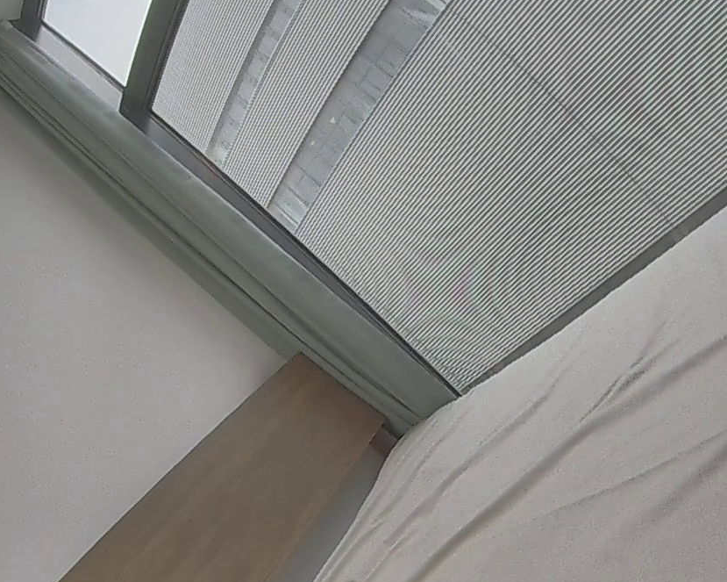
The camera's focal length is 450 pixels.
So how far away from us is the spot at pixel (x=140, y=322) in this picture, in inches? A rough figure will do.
56 in
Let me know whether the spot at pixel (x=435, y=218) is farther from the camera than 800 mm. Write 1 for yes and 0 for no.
1
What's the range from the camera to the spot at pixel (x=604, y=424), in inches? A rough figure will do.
23 in
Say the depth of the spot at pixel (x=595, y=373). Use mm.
743 mm
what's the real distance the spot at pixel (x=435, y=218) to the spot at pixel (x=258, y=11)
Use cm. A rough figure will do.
84 cm
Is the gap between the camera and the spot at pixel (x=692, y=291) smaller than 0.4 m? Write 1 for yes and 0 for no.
0
